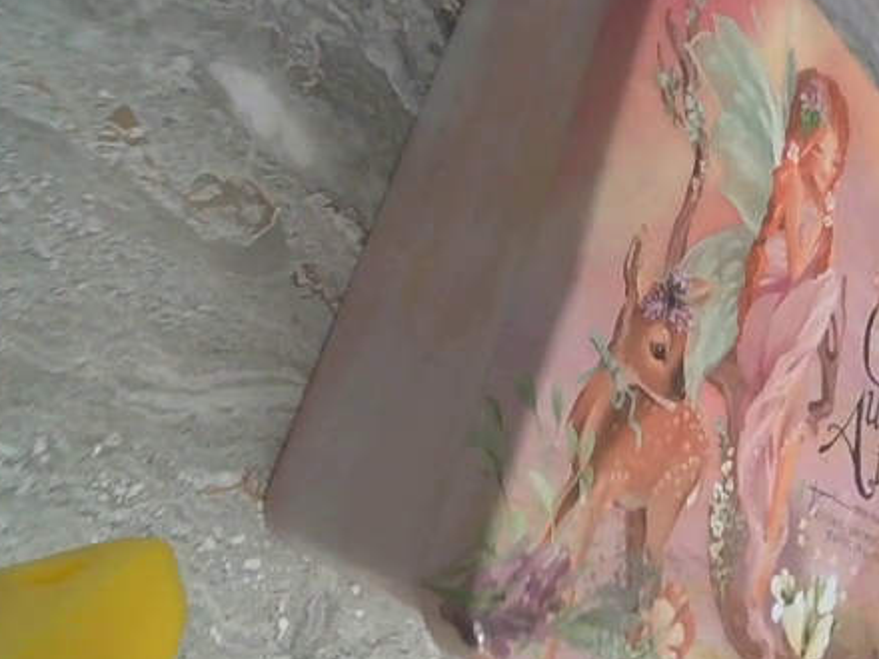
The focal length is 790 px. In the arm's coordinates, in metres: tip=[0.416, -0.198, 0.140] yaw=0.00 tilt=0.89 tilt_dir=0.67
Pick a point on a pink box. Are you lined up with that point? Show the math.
Pink box: at (652, 402)
Going straight down, the gripper lands at: (185, 463)
Offset right in the picture ~ 0.065 m
Offset up in the picture ~ 0.016 m
Picture right, in the arm's axes = (cos(yaw), sin(yaw)) = (cos(0.00), sin(0.00)) = (1.000, 0.000)
Picture up, in the arm's axes = (-sin(yaw), cos(yaw)) = (0.000, 1.000)
Move = offset right * picture right + offset up * picture up = 0.065 * (1.000, 0.000) + 0.016 * (0.000, 1.000) = (0.065, 0.016) m
Target = tip + move = (0.416, -0.198) + (0.065, 0.016) = (0.481, -0.182) m
Distance to move = sqrt(0.065**2 + 0.016**2) = 0.067 m
Lined up (within 0.02 m)? 0.067 >= 0.02, so no
